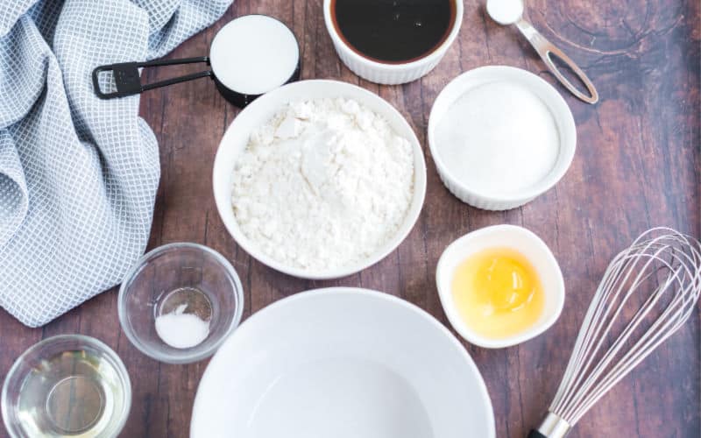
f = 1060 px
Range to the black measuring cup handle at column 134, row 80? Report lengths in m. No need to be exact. 0.70 m
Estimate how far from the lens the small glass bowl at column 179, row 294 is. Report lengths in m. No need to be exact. 0.72 m
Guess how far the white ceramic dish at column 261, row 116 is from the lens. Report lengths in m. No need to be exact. 0.71 m
